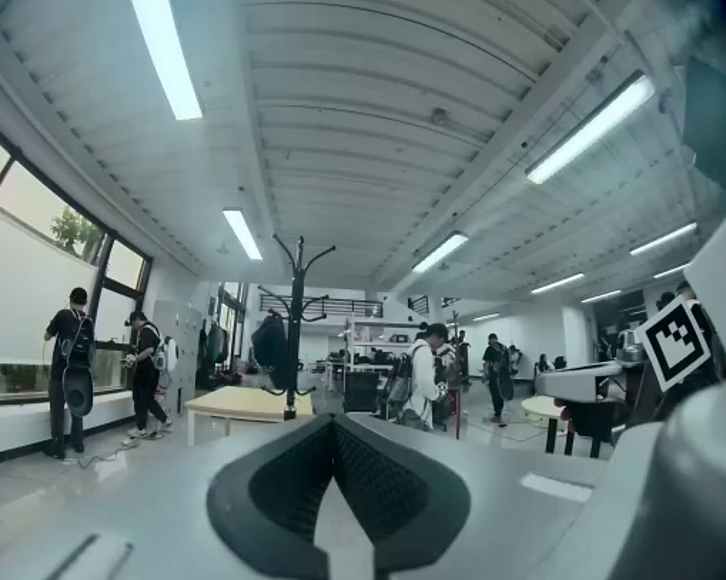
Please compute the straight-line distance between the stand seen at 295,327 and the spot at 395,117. About 1.67 m apart.
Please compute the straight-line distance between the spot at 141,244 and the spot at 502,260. About 6.00 m apart.
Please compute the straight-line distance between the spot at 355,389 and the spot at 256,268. About 3.06 m apart.
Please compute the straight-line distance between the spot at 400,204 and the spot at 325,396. About 4.07 m apart.
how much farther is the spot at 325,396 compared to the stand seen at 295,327 That's about 3.51 m.
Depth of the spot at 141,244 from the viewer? Looks like 2.23 m.
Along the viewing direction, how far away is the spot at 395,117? I'd estimate 1.44 m.
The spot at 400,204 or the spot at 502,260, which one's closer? That would be the spot at 400,204.
